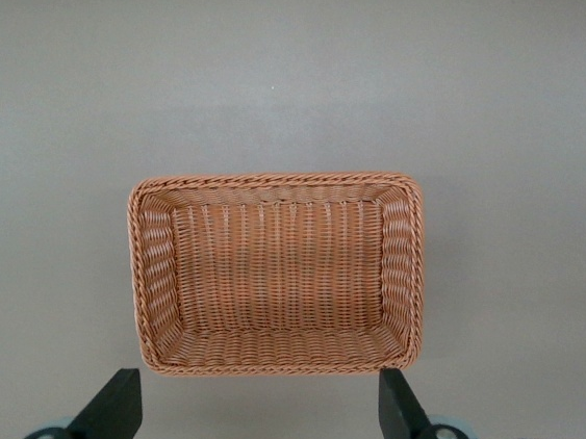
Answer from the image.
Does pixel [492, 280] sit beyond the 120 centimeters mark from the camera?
No.
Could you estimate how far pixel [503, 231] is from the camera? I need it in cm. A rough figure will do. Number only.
54
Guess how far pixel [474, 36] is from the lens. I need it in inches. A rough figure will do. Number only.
20
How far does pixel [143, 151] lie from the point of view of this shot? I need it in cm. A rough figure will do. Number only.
52
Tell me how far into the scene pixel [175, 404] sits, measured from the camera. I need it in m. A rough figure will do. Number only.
0.55
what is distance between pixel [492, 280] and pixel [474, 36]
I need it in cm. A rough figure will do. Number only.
32
